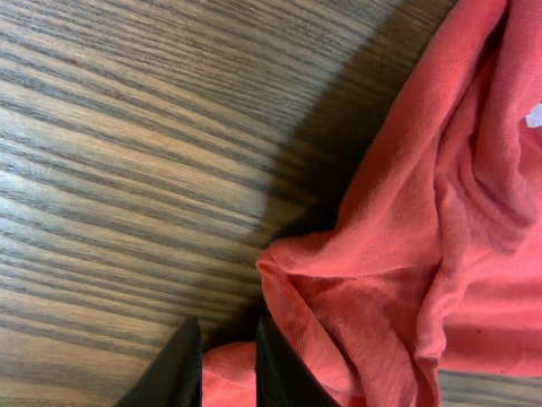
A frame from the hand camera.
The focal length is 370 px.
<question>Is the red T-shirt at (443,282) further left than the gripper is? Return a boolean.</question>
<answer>false</answer>
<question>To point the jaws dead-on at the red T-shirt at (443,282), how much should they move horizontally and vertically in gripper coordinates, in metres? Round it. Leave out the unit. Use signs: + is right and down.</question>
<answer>[0.09, 0.02]</answer>
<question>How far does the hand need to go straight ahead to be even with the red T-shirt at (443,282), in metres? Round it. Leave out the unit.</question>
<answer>0.05</answer>
